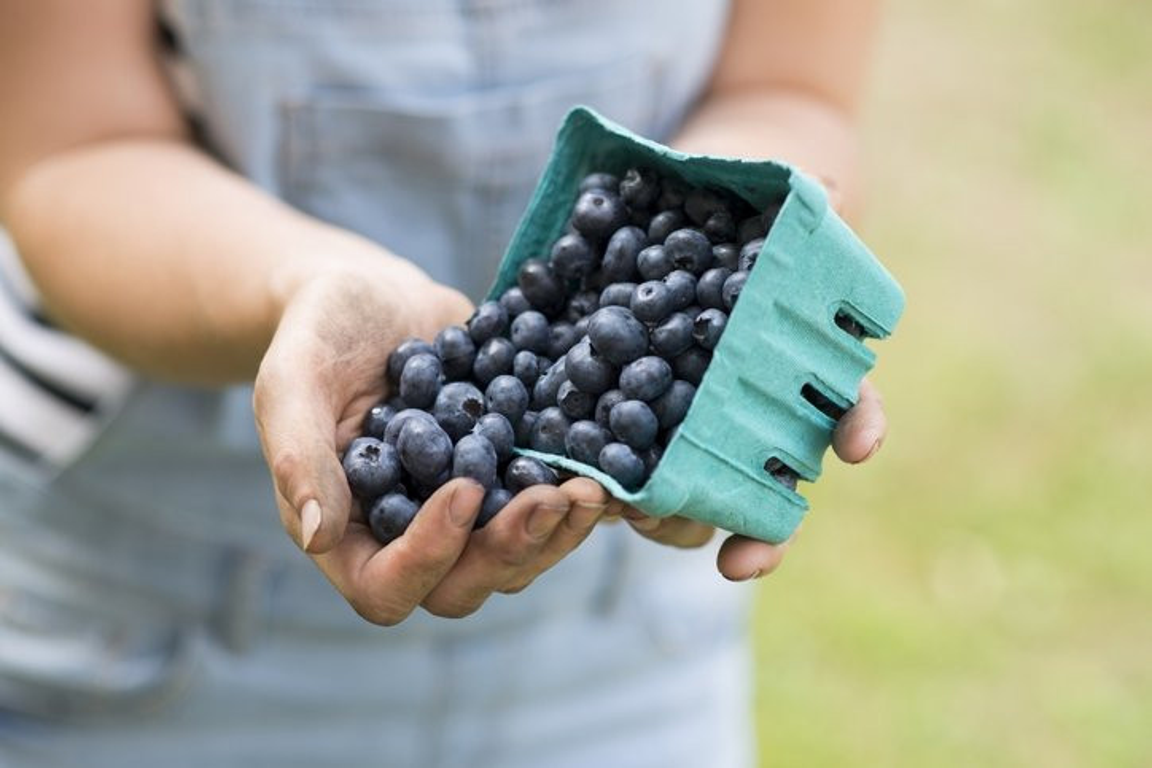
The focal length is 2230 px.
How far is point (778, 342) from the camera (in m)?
0.633
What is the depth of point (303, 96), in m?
0.756
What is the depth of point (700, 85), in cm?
85.2
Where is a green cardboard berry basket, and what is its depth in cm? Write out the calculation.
Pixel: (753, 339)
Endpoints: (591, 110), (807, 508)
Size in the image = sqrt((807 - 591)**2 + (508 - 110)**2) = 453 px
Actual size ~ 13.0 cm
Distance from the camera = focal length * actual size / size in the image = 2230 * 13.0 / 453 = 64.0 cm
